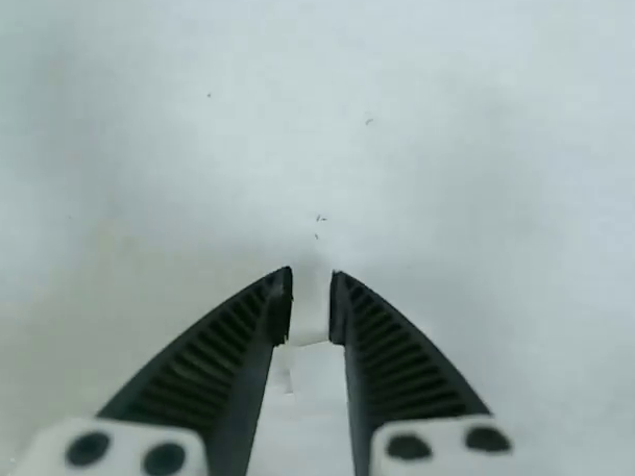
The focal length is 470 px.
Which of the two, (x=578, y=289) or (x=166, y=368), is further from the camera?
(x=578, y=289)

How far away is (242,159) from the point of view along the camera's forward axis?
14.8 centimetres

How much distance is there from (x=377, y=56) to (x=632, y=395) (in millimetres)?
169

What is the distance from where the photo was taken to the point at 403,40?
130mm

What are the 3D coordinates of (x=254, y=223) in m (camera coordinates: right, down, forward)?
(-0.021, -0.005, 0.158)

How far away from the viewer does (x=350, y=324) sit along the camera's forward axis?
0.373 feet

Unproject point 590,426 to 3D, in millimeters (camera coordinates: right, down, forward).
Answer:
(116, 80, 198)

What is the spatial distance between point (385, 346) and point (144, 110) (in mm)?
98

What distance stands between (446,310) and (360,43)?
9.8cm

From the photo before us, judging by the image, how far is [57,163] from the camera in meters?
0.149

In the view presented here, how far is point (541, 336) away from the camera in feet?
0.577

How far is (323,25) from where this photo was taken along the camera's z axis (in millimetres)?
129

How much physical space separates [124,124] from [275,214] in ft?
0.174

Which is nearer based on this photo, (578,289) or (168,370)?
(168,370)

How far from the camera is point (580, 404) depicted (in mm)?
192

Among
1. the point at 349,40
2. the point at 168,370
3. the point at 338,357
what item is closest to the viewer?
the point at 168,370

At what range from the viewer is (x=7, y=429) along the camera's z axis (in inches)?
8.19

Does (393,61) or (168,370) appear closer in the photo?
(168,370)

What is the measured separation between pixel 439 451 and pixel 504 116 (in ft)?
0.334

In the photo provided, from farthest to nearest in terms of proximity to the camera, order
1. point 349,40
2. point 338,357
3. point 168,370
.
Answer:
point 338,357 → point 349,40 → point 168,370

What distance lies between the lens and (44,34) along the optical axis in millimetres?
130

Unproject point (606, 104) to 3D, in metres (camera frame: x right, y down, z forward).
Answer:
(0.084, -0.039, 0.136)
